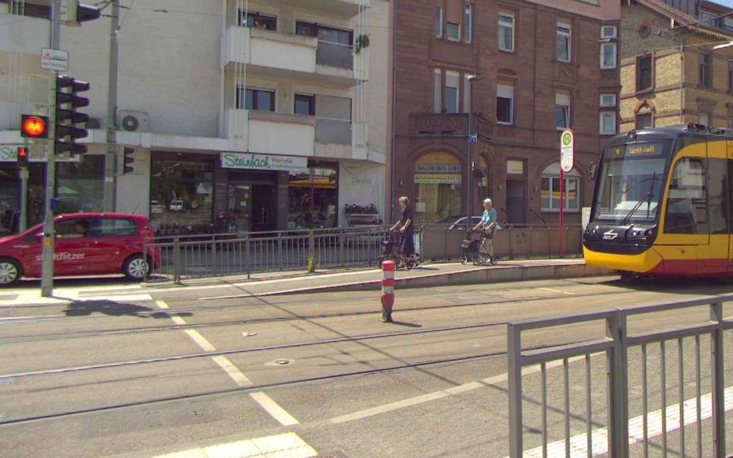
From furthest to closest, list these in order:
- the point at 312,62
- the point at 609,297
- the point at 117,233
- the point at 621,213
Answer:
1. the point at 312,62
2. the point at 117,233
3. the point at 621,213
4. the point at 609,297

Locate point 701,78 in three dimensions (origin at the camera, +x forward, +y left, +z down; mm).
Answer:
(36662, -22012, -9500)

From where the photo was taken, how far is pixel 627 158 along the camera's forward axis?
1292cm

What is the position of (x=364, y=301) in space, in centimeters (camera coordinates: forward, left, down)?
(998, 1, 114)

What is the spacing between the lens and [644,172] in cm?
1417

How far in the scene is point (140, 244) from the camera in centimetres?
1385

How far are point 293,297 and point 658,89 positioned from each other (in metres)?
32.9

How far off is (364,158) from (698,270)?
1504 centimetres

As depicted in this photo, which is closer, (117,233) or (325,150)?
(117,233)

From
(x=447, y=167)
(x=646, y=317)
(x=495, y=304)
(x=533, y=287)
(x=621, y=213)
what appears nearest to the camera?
(x=646, y=317)

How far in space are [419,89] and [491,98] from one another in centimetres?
398

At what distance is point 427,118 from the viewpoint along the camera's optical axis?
2559 centimetres

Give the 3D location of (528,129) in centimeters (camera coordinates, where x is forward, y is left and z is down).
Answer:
(2869, -805, -471)

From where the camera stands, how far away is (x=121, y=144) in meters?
18.1

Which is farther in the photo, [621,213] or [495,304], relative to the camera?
[621,213]

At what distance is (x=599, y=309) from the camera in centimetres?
892

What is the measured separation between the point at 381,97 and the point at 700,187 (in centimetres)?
1517

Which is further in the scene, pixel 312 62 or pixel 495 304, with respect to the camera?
pixel 312 62

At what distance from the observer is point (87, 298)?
1000 cm

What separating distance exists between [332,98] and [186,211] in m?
7.02

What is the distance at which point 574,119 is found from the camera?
29928 mm

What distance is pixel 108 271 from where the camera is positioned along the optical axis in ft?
47.9

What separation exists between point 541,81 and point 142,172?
18.7m
